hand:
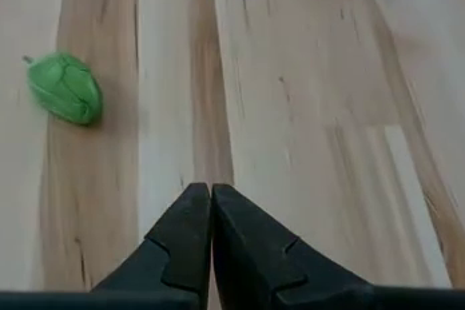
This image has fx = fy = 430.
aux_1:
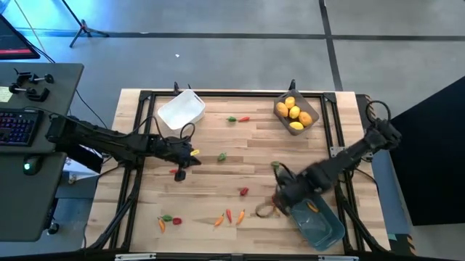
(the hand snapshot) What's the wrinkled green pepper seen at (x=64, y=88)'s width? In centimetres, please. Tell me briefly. The wrinkled green pepper seen at (x=64, y=88) measures 3.0 centimeters across.
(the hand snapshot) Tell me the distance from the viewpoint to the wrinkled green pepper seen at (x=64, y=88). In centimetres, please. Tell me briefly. The z-distance from the camera to the wrinkled green pepper seen at (x=64, y=88) is 19.9 centimeters.
